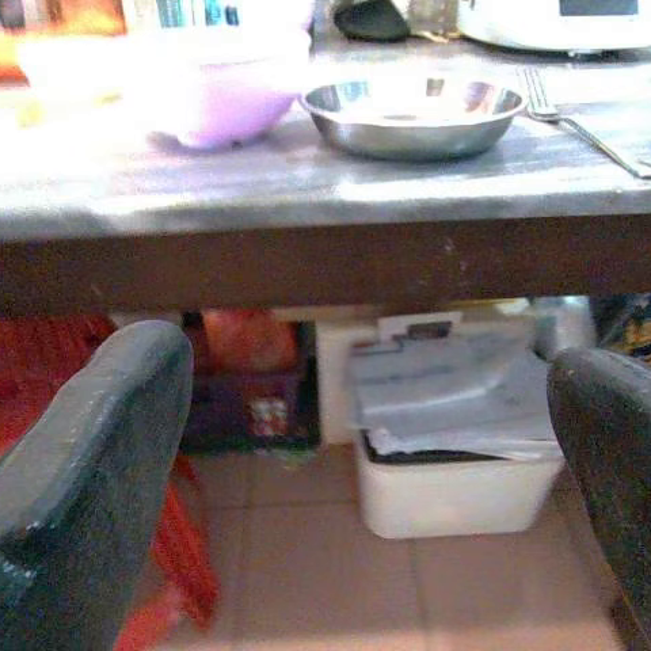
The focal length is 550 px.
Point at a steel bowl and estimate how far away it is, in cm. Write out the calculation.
Location: (346, 118)
Opposite edges: (312, 117), (513, 117)
Size in the image = 513 - 312 = 201 px
Physical size ≈ 12.7 cm
Distance = focal length · physical size / size in the image = 550 · 12.7 / 201 = 34.8 cm
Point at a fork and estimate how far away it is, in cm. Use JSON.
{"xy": [541, 111], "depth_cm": 44.2}
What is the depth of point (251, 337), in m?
0.978
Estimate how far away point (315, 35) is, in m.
0.833
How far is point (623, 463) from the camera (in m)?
0.078
